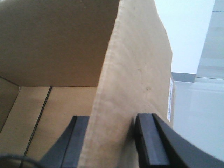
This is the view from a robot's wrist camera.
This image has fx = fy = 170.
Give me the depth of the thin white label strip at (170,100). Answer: Around 246 millimeters
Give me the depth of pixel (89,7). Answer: Around 196 millimeters
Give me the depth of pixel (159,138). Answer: Around 84 millimeters
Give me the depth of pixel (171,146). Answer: Around 71 millimeters
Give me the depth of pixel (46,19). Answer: Around 210 millimeters
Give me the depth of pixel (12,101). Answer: Around 431 millimeters
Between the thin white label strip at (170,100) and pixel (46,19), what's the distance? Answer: Around 192 millimeters
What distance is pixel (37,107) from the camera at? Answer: Around 408 millimeters
